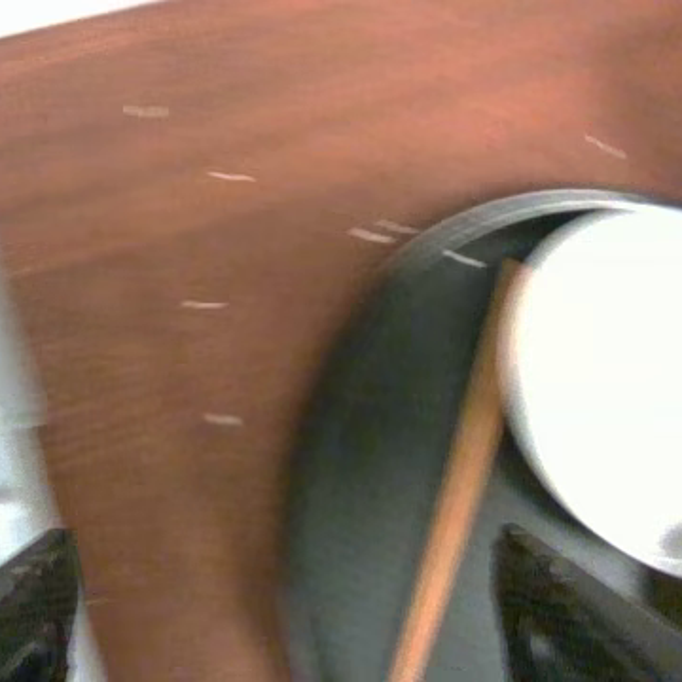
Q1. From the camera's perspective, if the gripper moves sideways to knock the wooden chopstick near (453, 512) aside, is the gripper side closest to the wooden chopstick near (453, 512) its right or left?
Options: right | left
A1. right

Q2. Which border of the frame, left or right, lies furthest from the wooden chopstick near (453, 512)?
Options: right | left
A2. left

